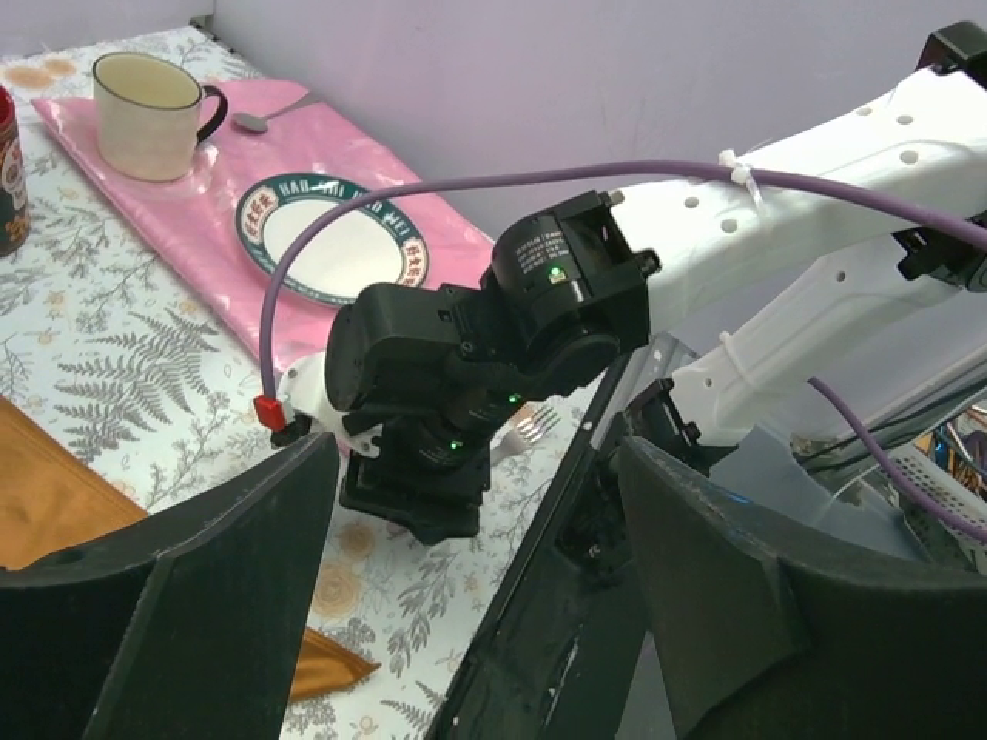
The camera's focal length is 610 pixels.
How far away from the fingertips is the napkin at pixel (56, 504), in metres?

around 0.372 metres

